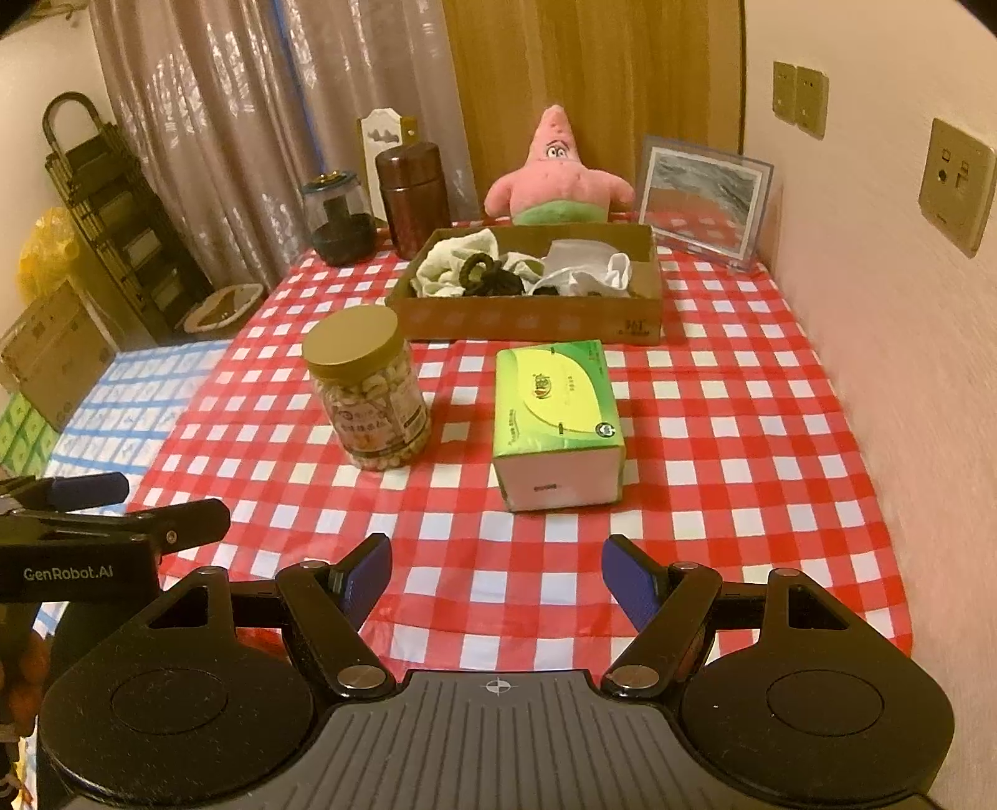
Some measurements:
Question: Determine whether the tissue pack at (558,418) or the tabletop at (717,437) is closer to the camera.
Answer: The tissue pack

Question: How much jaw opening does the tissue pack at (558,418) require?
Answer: 0.097 m

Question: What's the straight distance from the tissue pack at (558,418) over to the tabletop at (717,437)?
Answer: 0.183 m

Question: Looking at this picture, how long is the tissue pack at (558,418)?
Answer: 0.145 m

